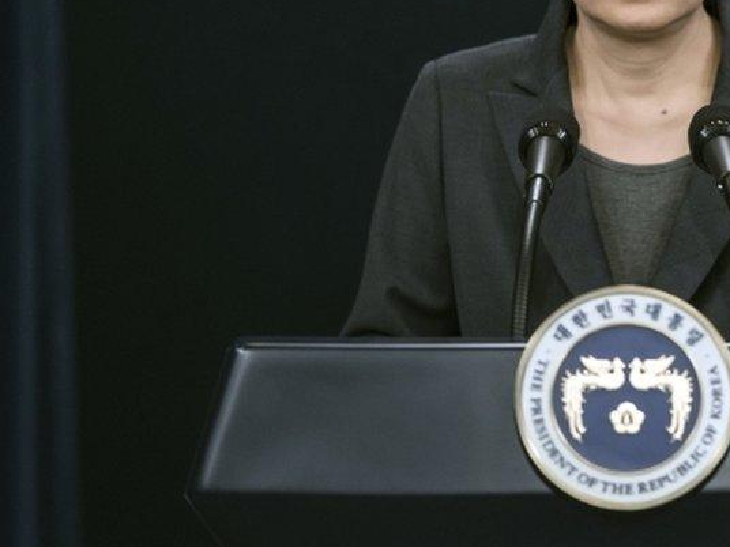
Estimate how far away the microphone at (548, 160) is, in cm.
561.4
